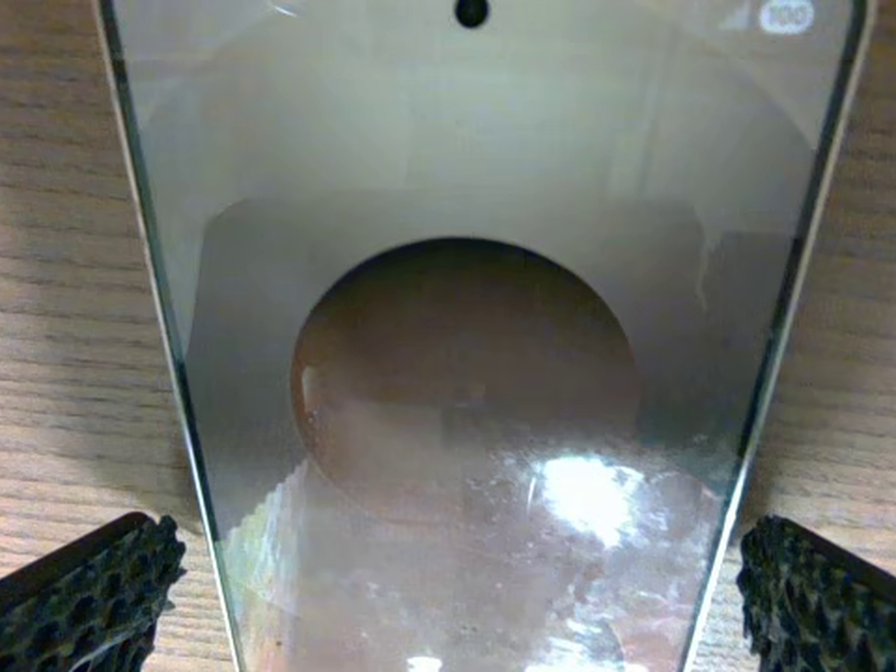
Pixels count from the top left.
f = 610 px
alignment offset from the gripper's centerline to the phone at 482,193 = Right by 0.004 metres, up by 0.056 metres.
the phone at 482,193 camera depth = 0.072 metres.
